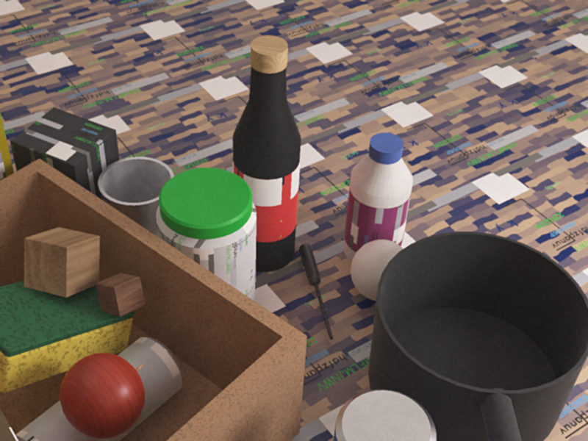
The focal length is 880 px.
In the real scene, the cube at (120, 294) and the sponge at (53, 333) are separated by 2 inches, point to point.
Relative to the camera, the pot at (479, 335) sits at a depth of 31 inches.
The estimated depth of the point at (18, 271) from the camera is 31 inches.
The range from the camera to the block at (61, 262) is 26 inches.
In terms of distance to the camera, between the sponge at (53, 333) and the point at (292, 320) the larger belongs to the point at (292, 320).
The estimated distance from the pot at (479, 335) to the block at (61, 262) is 15 inches.
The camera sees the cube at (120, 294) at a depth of 26 inches.
